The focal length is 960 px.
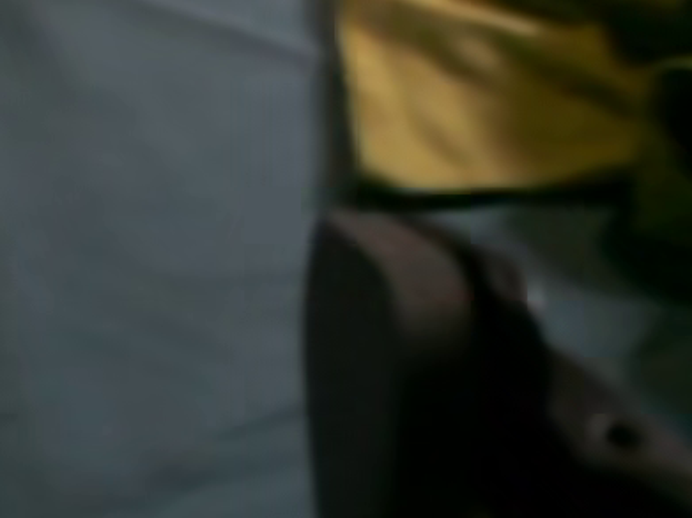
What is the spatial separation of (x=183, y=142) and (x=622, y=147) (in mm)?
160

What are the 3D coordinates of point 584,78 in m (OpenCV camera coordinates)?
(0.086, -0.066, 0.400)

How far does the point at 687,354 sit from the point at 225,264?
0.496 ft

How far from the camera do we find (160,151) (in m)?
0.344

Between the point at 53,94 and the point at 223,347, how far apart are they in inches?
4.90

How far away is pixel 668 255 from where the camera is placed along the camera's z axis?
36.0cm

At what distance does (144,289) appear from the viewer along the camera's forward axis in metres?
0.305

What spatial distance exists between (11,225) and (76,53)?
0.087 meters

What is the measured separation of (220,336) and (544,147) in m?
0.149

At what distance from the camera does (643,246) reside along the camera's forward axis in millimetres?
361

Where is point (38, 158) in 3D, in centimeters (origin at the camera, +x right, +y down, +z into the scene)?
(-10.8, -3.6, 33.0)

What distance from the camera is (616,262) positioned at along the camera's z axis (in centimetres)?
35.5

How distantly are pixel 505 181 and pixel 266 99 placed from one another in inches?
3.59

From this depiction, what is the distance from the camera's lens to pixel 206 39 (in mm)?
384

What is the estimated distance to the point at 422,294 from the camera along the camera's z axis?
92 mm

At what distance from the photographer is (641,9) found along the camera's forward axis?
40.8 centimetres

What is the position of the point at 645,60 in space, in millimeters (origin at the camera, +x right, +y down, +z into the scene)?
(108, -72, 406)

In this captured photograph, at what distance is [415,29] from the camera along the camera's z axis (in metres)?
0.401
